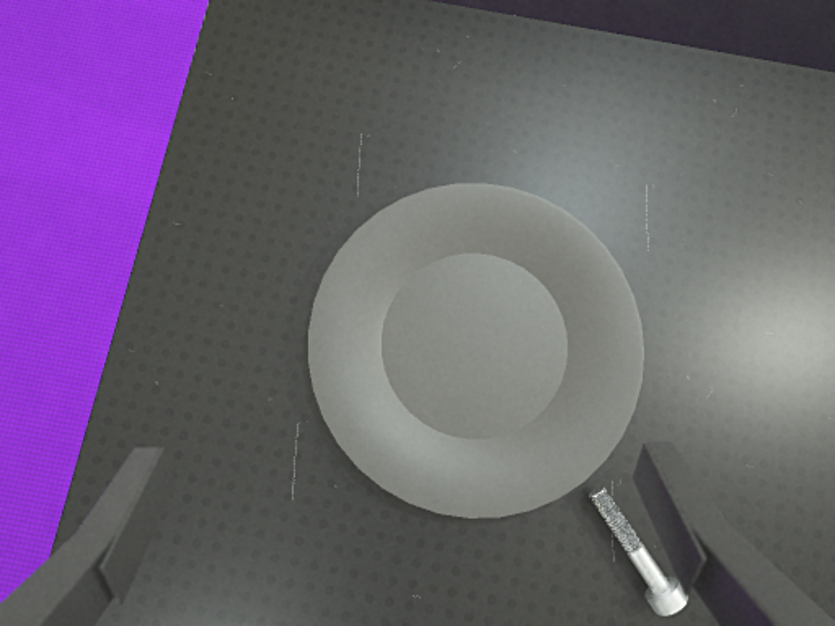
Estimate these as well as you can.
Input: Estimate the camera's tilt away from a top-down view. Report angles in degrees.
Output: 10 deg
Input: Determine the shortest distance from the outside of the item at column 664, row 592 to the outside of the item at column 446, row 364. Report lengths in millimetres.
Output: 10 mm
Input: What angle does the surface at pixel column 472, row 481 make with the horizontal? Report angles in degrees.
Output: 11 deg
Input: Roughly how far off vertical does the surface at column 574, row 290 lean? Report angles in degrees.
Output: 72 deg
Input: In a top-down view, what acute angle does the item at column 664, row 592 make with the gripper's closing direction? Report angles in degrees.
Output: 58 deg
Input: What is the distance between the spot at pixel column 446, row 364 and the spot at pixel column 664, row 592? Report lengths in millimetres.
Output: 193 mm
